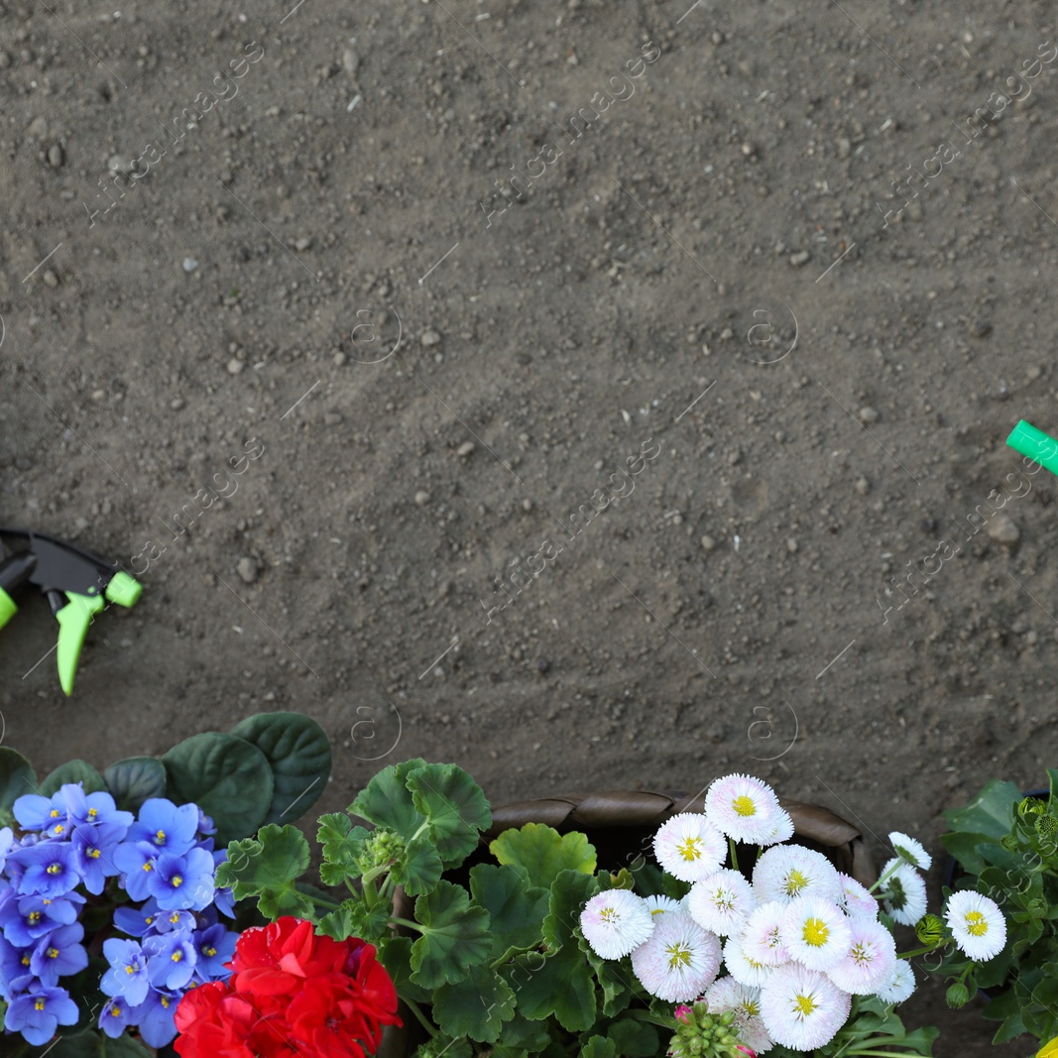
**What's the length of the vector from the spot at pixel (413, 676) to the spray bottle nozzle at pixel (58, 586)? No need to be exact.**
About 215 mm.

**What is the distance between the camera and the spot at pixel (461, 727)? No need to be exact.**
About 879 mm.

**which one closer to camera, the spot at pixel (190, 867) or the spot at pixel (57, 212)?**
The spot at pixel (190, 867).

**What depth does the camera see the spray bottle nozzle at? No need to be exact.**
About 876 mm.

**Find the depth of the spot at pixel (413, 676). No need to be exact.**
About 882 mm.

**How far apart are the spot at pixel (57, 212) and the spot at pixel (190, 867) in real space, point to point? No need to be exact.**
About 463 mm.

